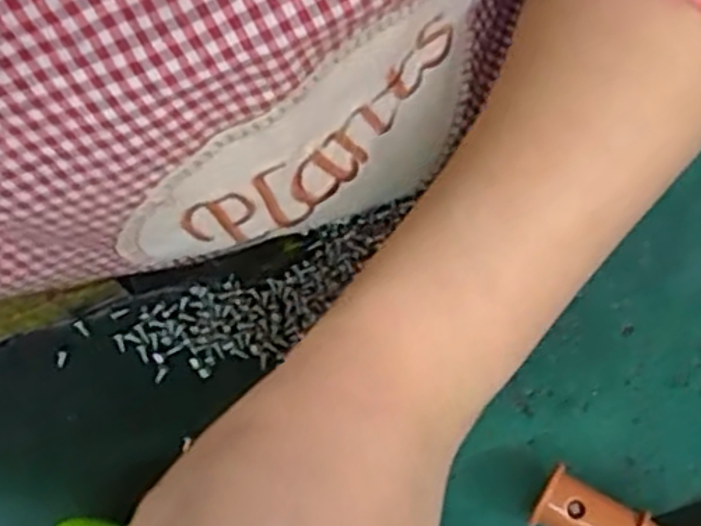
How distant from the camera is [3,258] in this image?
9.67 inches

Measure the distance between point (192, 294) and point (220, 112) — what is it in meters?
0.150

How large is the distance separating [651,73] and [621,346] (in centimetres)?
12.5

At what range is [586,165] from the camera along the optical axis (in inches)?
8.82

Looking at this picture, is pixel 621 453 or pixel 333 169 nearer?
pixel 333 169

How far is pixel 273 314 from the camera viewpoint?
34.0 centimetres

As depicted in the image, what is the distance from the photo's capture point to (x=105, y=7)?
182mm

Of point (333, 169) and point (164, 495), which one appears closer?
point (164, 495)

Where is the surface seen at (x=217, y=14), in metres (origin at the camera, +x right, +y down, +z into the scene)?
(-0.026, -0.050, 0.185)

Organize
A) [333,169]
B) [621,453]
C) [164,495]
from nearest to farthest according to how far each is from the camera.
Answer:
[164,495] → [333,169] → [621,453]

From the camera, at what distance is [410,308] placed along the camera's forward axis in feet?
0.719

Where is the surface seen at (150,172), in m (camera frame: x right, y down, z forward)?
(-0.048, -0.022, 0.221)

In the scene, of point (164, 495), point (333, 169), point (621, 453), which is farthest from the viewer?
point (621, 453)

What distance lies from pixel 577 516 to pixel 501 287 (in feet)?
0.336

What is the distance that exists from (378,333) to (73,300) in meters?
0.182

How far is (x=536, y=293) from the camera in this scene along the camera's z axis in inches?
8.83

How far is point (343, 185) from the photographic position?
0.271m

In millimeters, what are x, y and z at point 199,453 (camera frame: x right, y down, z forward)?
(-36, 46, 212)

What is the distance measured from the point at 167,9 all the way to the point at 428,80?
0.357 ft

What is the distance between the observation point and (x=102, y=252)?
256 mm

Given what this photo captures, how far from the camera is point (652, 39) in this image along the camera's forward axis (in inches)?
8.73

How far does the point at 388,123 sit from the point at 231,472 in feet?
0.404
